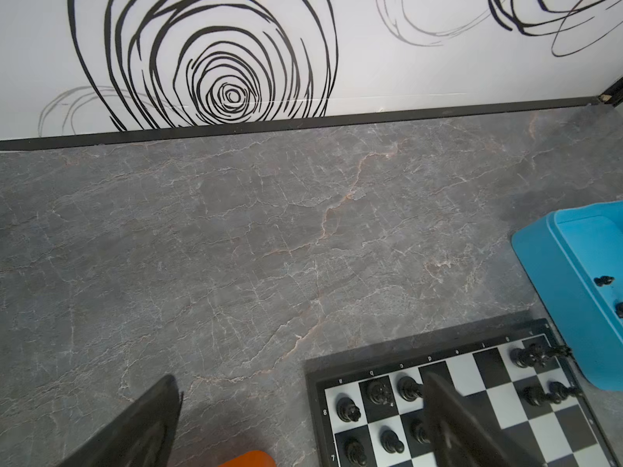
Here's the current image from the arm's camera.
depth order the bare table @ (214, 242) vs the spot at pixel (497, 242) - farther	spot at pixel (497, 242)
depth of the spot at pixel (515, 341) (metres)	0.29
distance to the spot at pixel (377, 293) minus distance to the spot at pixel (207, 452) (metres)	0.08
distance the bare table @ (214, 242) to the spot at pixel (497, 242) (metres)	0.36
